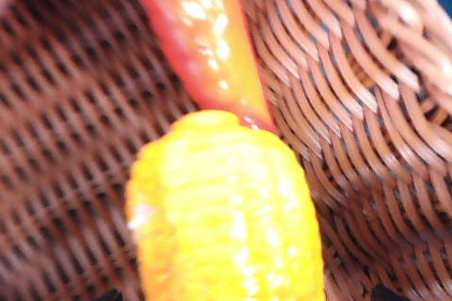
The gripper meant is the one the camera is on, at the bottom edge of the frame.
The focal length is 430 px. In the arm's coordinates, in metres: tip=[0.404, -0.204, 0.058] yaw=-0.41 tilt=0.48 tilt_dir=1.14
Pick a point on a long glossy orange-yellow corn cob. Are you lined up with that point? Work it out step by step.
Long glossy orange-yellow corn cob: at (226, 281)
Going straight down, the gripper lands at: (251, 298)
Error right in the picture ≈ -0.006 m
Error up in the picture ≈ 0.007 m
Picture right, in the arm's axes = (cos(yaw), sin(yaw)) = (cos(-0.41), sin(-0.41)) = (0.917, -0.399)
Picture up, in the arm's axes = (-sin(yaw), cos(yaw)) = (0.399, 0.917)
Move = error right × picture right + error up × picture up = -0.006 × (0.917, -0.399) + 0.007 × (0.399, 0.917) = (-0.003, 0.009) m
Goal = tip + move = (0.404, -0.204) + (-0.003, 0.009) = (0.401, -0.195) m
Length of the move = √((-0.003)² + 0.009²) = 0.009 m
Lined up (within 0.02 m)? 0.009 < 0.02, so yes
